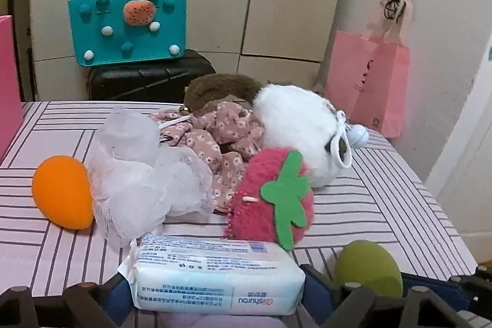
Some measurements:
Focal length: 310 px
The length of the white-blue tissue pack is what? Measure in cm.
8.2 cm.
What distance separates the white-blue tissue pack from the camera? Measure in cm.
12.4 cm.
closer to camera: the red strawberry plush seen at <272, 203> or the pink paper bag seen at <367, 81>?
The red strawberry plush.
